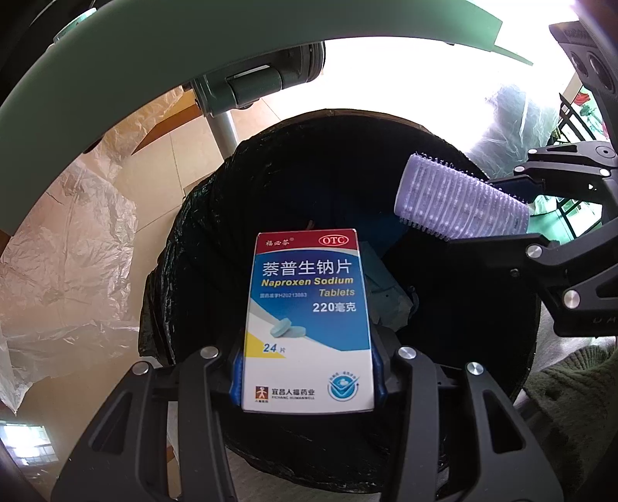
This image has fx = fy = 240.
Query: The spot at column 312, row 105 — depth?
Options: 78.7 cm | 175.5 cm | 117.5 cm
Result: 117.5 cm
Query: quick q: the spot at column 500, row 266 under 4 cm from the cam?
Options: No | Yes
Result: No
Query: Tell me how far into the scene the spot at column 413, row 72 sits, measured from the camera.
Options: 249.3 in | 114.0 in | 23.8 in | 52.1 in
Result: 52.1 in
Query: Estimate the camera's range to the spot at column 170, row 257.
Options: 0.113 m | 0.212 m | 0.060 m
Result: 0.113 m
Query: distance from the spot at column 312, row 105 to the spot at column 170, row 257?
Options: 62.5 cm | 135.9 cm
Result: 135.9 cm
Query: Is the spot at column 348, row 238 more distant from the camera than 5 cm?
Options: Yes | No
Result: Yes
